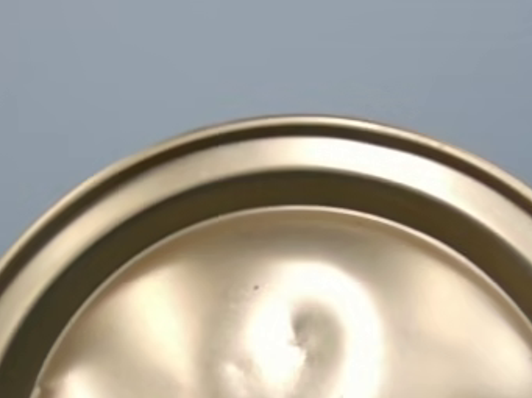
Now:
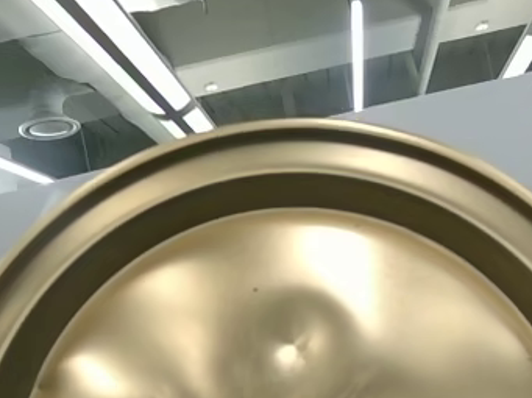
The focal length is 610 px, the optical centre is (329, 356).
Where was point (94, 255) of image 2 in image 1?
moved
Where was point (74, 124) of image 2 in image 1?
out of view
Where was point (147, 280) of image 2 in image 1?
moved
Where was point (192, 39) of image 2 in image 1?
out of view
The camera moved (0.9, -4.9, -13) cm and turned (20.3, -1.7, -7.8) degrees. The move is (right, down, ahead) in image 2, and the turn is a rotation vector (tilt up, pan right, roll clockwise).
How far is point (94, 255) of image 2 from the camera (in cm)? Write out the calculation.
Match in image 1: it moved, so can't triangulate
Estimated depth: about 15.4 cm
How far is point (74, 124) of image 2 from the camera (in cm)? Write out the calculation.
Match in image 1: out of view, so can't triangulate
Estimated depth: about 328.9 cm
